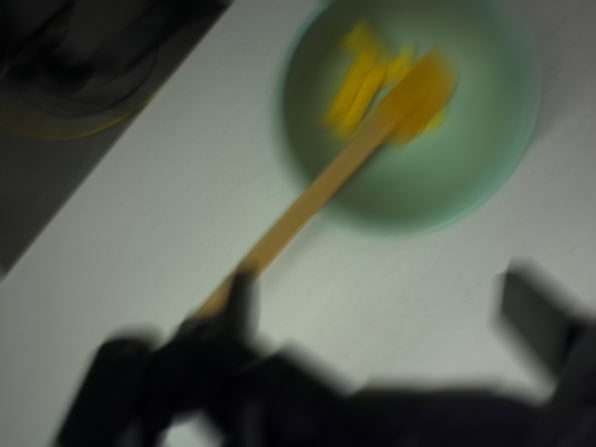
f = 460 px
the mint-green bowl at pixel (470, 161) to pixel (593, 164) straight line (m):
0.13
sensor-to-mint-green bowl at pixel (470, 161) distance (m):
0.35
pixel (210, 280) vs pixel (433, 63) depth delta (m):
0.08
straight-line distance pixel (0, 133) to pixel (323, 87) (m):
1.33
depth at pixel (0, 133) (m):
1.32
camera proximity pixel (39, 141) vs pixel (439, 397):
pixel (439, 397)
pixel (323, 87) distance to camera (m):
0.36
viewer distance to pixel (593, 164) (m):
0.39
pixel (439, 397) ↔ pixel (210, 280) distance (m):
0.36
